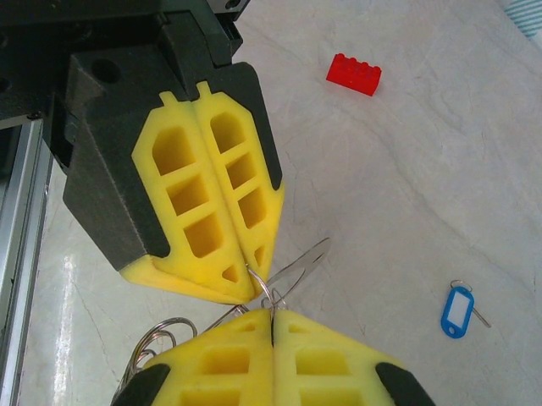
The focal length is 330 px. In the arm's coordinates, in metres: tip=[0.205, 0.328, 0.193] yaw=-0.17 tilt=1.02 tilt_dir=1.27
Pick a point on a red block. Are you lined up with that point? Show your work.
Red block: at (351, 74)
Going straight down, the gripper lands at: (224, 376)
Error right in the image ~ 0.134 m
Error up in the image ~ 0.336 m
Image right, in the arm's axes = (cos(yaw), sin(yaw)) = (cos(-0.17), sin(-0.17)) = (0.986, -0.169)
Image up, in the arm's axes = (-sin(yaw), cos(yaw)) = (0.169, 0.986)
Move = error right * image right + error up * image up = 0.134 * (0.986, -0.169) + 0.336 * (0.169, 0.986) = (0.189, 0.309) m
Goal = tip + move = (0.205, 0.328) + (0.189, 0.309) = (0.394, 0.637) m
Distance to move = sqrt(0.189**2 + 0.309**2) = 0.362 m
Lined up (within 0.02 m)? 0.362 >= 0.02, so no
